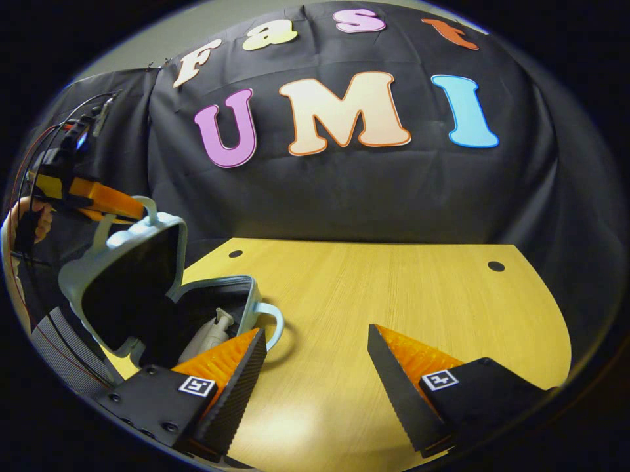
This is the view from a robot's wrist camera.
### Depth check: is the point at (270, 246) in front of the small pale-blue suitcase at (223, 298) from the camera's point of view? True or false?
false

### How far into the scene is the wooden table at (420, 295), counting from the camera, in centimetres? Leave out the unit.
44.5

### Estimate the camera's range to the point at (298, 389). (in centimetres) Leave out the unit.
26.3

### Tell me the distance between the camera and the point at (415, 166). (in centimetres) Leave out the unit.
57.1

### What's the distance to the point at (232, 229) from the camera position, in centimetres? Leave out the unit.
91.6

